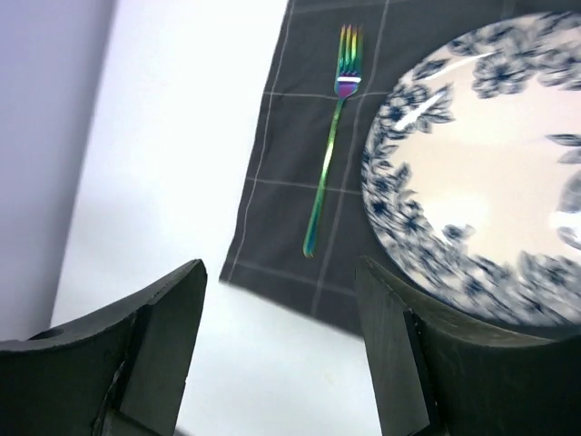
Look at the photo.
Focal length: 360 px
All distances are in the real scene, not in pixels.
- Q: distance between the spot at (173, 313) and the spot at (420, 248)? No need to be exact.
- 22 centimetres
- whether the spot at (500, 221) is farther from the viewer than the spot at (97, 19)
- no
- What distance separates the spot at (420, 248) from the camera? No need to be exact.
- 28 centimetres
- Depth to the spot at (336, 275), please. No need to be exact.
- 32 centimetres
